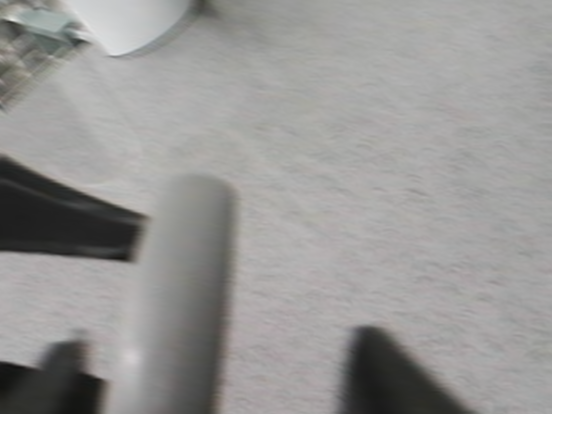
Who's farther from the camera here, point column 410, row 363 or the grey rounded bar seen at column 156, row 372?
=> point column 410, row 363
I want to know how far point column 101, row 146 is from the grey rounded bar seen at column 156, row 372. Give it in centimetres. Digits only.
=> 78.5
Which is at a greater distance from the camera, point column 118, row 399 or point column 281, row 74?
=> point column 281, row 74
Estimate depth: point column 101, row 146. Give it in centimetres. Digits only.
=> 83.7
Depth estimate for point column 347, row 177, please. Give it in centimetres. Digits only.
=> 59.6
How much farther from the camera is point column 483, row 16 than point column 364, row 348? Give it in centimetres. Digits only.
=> 57.4
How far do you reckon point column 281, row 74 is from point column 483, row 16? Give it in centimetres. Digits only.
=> 20.0
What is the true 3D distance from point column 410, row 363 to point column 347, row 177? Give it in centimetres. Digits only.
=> 49.8
